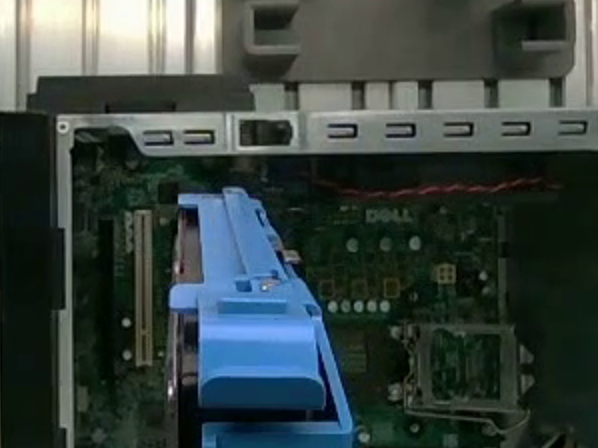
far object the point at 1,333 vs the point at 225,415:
the point at 1,333
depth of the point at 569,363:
412 millimeters
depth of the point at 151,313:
436 millimeters
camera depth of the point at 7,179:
280 millimeters
